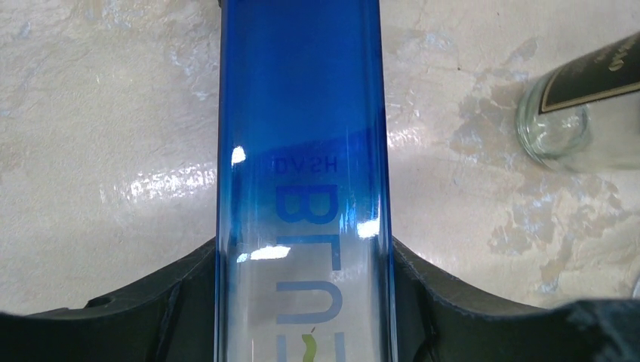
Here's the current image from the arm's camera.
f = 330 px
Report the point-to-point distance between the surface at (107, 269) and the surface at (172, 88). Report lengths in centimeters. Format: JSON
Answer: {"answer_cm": 12.3}
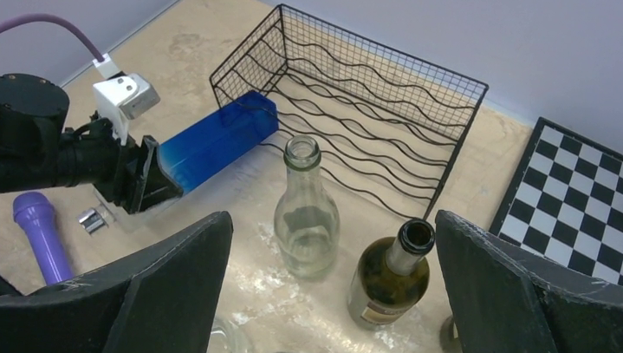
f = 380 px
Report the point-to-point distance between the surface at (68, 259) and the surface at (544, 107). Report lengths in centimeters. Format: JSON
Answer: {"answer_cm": 84.1}
